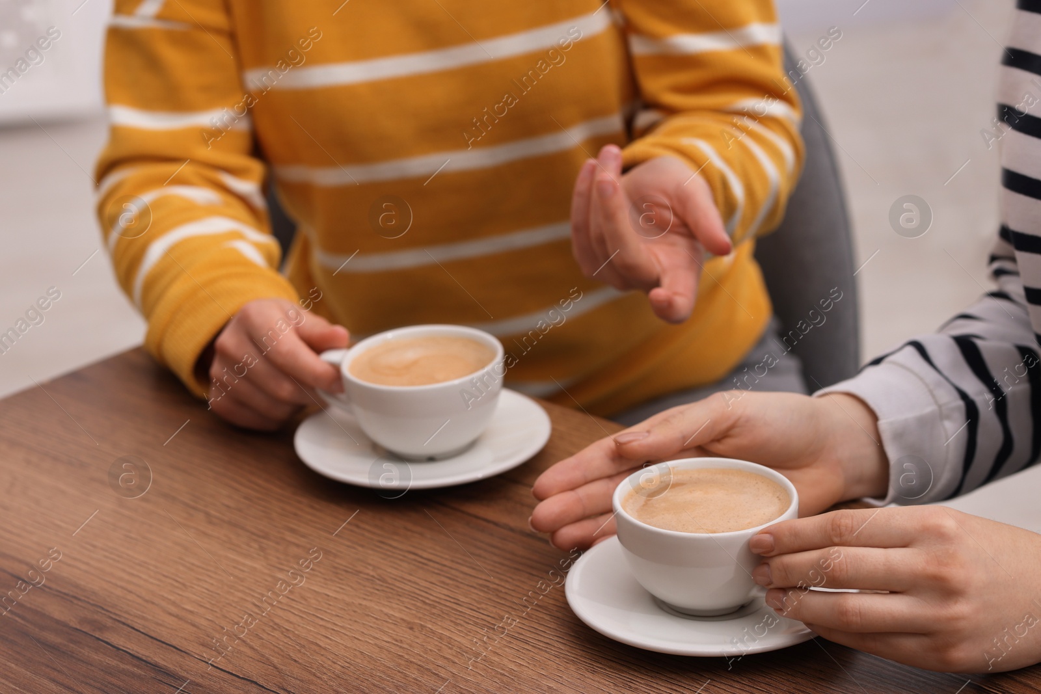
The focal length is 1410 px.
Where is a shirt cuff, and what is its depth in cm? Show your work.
Location: (905, 432)
Edge pixels: (874, 365), (935, 501)
Span in the image = √((935 − 874)² + (501 − 365)²) = 149 px
Actual span ≈ 8.5 cm
Distance from the camera = focal length × actual span ÷ span in the image = 1410 × 8.5 ÷ 149 = 80.4 cm
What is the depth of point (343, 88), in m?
1.005
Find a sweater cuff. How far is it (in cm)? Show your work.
Location: (207, 317)
Edge pixels: (156, 358), (274, 270)
Span in the image = √((274 − 156)² + (358 − 270)²) = 147 px
Actual span ≈ 9.7 cm
Distance from the camera = focal length × actual span ÷ span in the image = 1410 × 9.7 ÷ 147 = 93.0 cm
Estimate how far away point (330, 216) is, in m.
1.055
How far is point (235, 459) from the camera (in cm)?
87.7
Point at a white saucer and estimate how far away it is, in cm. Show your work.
Location: (401, 475)
Edge pixels: (301, 459), (546, 440)
Span in the image = √((546 − 301)² + (459 − 440)²) = 246 px
Actual span ≈ 15.0 cm
Distance from the camera = focal length × actual span ÷ span in the image = 1410 × 15.0 ÷ 246 = 86.0 cm
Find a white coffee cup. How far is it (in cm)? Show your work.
Location: (423, 404)
Edge pixels: (319, 393), (498, 400)
Span in the image = √((498 − 319)² + (400 − 393)²) = 179 px
Actual span ≈ 10.7 cm
Distance from the camera = focal length × actual span ÷ span in the image = 1410 × 10.7 ÷ 179 = 84.3 cm
